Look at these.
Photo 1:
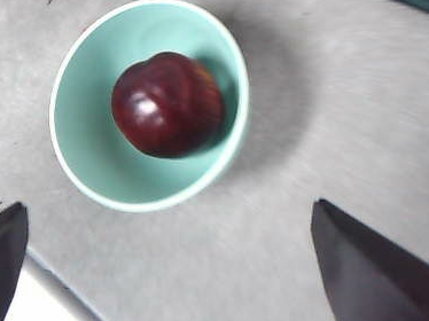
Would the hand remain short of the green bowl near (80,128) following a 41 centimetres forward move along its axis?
No
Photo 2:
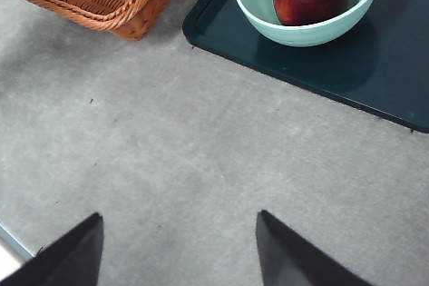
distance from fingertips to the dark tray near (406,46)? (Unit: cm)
30.5
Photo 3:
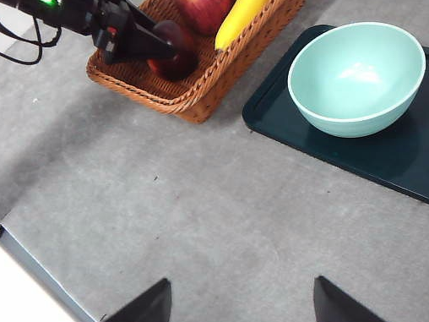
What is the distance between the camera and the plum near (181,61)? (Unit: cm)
47.4
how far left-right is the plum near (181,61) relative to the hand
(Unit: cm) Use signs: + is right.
-7.4
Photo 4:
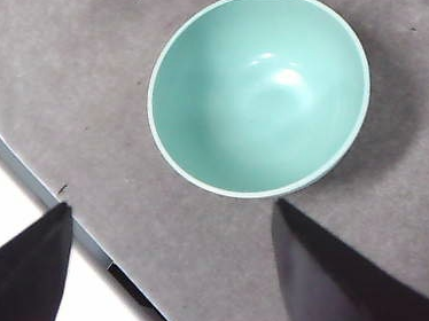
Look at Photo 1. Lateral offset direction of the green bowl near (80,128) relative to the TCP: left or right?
left
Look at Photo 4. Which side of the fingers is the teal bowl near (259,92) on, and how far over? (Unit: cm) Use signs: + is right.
5.6
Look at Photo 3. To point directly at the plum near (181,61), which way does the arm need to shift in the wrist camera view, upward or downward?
up
